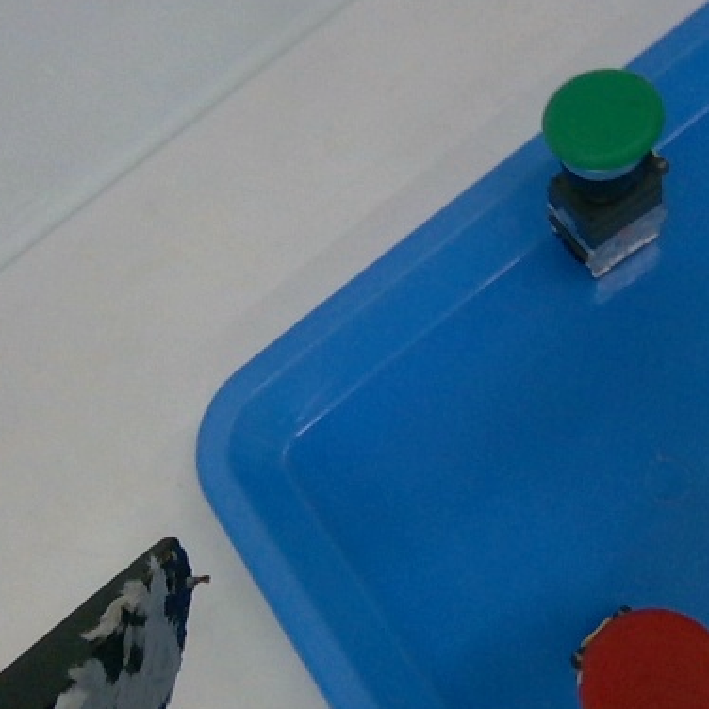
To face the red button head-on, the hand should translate 4.3 centimeters right and 8.3 centimeters down.
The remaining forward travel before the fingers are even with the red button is 4.4 centimeters.
